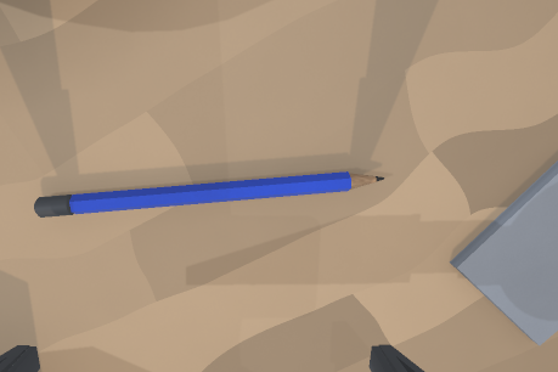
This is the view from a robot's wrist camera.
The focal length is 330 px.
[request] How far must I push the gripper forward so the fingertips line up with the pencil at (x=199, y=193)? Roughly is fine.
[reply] 3 centimeters
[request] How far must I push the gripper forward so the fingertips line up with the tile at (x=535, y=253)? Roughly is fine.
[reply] 4 centimeters
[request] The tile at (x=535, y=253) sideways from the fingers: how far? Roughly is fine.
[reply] right: 13 centimeters
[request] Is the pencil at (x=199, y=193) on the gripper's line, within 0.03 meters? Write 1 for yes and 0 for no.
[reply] 0
